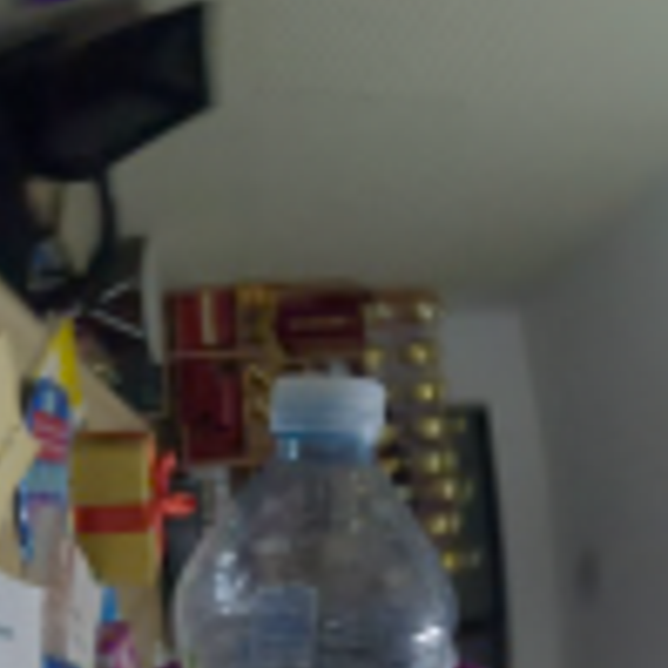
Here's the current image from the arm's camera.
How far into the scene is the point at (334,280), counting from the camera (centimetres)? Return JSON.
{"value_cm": 347.7}
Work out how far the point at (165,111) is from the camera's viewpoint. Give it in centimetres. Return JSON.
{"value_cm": 153.3}
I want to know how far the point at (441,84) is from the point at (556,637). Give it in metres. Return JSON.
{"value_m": 3.481}
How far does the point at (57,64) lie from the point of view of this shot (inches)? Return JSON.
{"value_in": 44.7}
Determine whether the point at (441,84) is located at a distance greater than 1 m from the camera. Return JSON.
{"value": true}
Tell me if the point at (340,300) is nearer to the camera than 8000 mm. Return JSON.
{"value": true}
